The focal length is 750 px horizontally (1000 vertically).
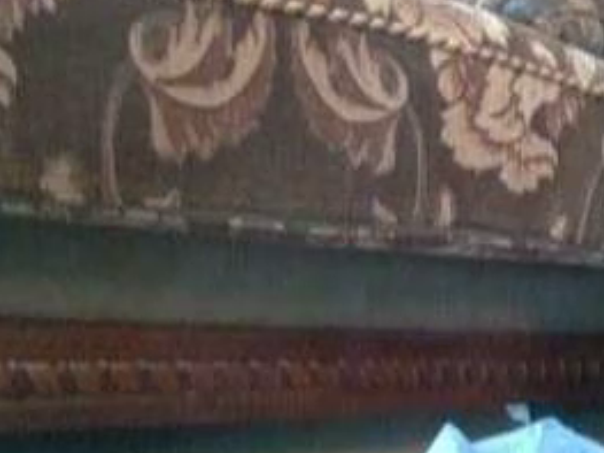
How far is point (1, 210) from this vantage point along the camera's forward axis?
0.69m

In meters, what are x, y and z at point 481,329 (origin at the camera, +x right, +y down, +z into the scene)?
(0.251, 0.107, 1.018)

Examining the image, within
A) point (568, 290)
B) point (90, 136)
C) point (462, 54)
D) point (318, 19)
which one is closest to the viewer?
point (90, 136)

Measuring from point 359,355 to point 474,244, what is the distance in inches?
6.94

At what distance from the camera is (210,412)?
860mm

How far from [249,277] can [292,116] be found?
0.16 m

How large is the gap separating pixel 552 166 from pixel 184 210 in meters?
0.47

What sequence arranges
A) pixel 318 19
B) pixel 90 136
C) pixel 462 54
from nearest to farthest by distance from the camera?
pixel 90 136, pixel 318 19, pixel 462 54

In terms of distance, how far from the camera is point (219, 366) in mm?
853

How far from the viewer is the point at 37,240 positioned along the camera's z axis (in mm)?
757

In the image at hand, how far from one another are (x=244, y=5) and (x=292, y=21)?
4.9 cm

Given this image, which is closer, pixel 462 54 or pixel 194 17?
pixel 194 17

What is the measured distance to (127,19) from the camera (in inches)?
27.85

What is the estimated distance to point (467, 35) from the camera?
881 millimetres

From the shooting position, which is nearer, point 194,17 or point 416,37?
point 194,17

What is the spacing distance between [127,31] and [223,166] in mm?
119

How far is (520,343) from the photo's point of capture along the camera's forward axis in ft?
3.42

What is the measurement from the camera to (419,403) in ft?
3.19

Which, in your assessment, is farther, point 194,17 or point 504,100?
point 504,100

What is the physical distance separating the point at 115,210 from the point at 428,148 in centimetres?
33.3

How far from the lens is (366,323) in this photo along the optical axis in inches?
37.08

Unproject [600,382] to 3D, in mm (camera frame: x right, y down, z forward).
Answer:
(481, 185, 1134)

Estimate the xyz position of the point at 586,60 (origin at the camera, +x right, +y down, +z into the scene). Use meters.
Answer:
(0.389, -0.171, 0.998)
